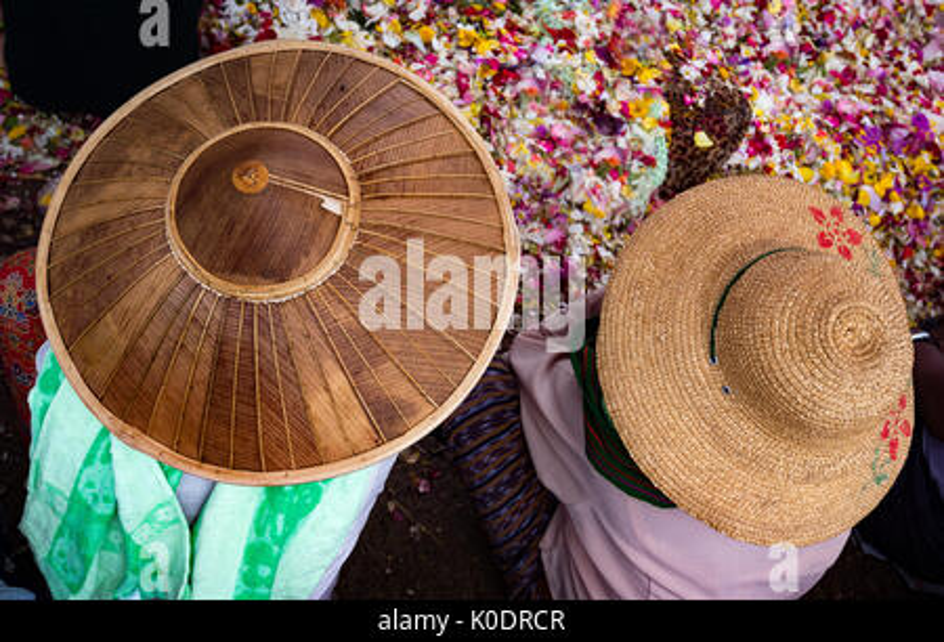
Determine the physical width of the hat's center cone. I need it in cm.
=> 16.8
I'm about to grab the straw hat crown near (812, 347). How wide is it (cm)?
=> 18.1
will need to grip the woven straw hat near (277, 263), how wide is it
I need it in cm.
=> 45.1
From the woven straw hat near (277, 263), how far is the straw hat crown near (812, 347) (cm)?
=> 51.6
